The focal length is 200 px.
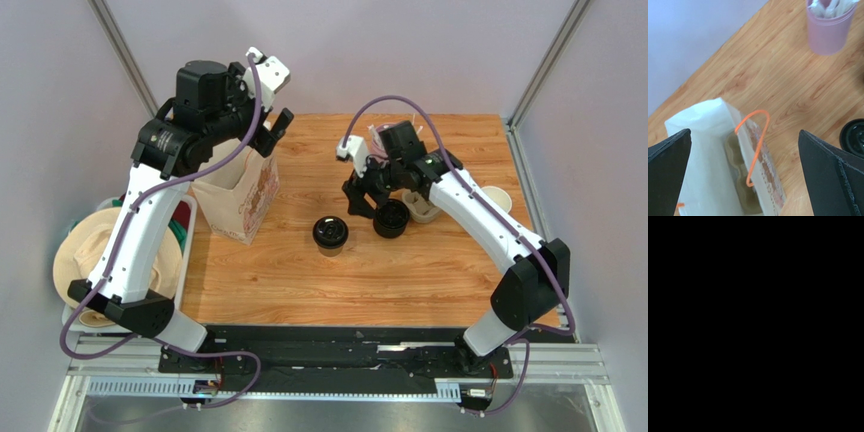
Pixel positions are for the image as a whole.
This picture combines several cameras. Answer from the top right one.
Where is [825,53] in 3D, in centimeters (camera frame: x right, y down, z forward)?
(19.1, -15.2, 55.2)

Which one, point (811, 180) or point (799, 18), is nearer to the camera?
point (811, 180)

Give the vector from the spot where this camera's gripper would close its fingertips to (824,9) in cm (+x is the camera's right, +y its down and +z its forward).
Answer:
(14.6, -21.7, 24.9)

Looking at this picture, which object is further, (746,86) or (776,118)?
(746,86)

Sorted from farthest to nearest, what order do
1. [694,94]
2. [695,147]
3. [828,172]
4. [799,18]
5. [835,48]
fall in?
[694,94]
[799,18]
[835,48]
[695,147]
[828,172]

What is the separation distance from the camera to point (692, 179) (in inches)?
13.37

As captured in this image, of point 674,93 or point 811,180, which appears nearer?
point 811,180

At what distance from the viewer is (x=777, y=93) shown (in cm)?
57.3

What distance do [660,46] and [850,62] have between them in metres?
0.516

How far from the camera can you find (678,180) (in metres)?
0.115

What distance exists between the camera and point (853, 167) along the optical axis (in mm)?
80

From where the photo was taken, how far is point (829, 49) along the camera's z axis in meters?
0.534

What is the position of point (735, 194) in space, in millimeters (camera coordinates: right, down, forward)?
(-52, 220, 490)

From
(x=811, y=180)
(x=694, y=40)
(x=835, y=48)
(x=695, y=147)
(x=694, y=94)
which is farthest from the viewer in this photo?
(x=694, y=94)

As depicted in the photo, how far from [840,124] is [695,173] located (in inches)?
14.61

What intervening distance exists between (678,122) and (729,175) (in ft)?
0.771

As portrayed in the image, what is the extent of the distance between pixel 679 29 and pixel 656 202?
52.3 cm

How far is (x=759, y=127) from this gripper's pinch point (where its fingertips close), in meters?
0.408

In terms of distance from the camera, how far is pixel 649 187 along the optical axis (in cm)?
8.0

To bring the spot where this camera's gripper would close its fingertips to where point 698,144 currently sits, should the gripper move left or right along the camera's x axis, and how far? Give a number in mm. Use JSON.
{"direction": "left", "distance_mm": 108}

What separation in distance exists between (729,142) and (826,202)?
454 mm

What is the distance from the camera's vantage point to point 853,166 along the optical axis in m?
0.081

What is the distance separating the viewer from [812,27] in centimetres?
47.3

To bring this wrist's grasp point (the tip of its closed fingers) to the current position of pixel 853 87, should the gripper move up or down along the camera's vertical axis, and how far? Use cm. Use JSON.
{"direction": "up", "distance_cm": 7.4}

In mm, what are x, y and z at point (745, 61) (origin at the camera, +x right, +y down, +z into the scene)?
(-35, -148, 626)

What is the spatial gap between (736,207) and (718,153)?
5.35 inches

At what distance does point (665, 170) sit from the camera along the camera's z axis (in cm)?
9.7
